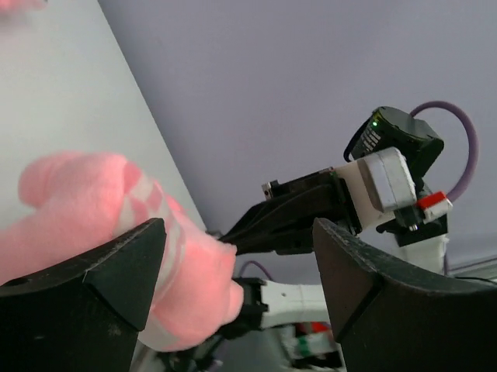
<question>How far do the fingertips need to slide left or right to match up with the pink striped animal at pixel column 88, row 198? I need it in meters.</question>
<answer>Just about 0.077 m to the left.</answer>
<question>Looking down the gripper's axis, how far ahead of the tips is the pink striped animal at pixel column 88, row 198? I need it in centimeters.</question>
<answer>Close to 1.3 cm.</answer>
